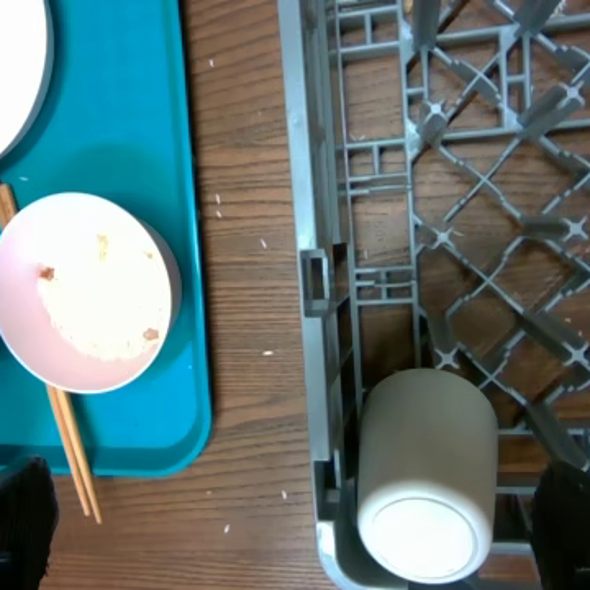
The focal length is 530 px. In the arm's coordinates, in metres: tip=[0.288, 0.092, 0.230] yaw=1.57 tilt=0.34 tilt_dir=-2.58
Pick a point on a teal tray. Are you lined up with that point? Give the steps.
Teal tray: pixel (105, 146)
Where the gripper would land: (365, 299)
Error right in the picture ≈ -0.171 m
Error up in the picture ≈ 0.093 m
Picture right, in the arm's axes = (cos(yaw), sin(yaw)) = (cos(1.57), sin(1.57)) = (0.001, 1.000)
Picture up, in the arm's axes = (-sin(yaw), cos(yaw)) = (-1.000, 0.001)
Move = error right * picture right + error up * picture up = -0.171 * (0.001, 1.000) + 0.093 * (-1.000, 0.001) = (-0.093, -0.171) m
Goal = tip + move = (0.288, 0.092) + (-0.093, -0.171) = (0.195, -0.079) m
Length of the move = sqrt((-0.093)^2 + (-0.171)^2) = 0.195 m
Lined up (within 0.02 m)? 0.195 >= 0.02, so no
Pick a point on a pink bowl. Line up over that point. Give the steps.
Pink bowl: pixel (58, 222)
Where the gripper would land: (365, 299)
Error right in the picture ≈ -0.189 m
Error up in the picture ≈ 0.045 m
Picture right, in the arm's axes = (cos(yaw), sin(yaw)) = (cos(1.57), sin(1.57)) = (0.001, 1.000)
Picture up, in the arm's axes = (-sin(yaw), cos(yaw)) = (-1.000, 0.001)
Move = error right * picture right + error up * picture up = -0.189 * (0.001, 1.000) + 0.045 * (-1.000, 0.001) = (-0.045, -0.189) m
Goal = tip + move = (0.288, 0.092) + (-0.045, -0.189) = (0.243, -0.097) m
Length of the move = sqrt((-0.045)^2 + (-0.189)^2) = 0.194 m
Lined up before moving (within 0.02 m)? 0.194 >= 0.02, so no
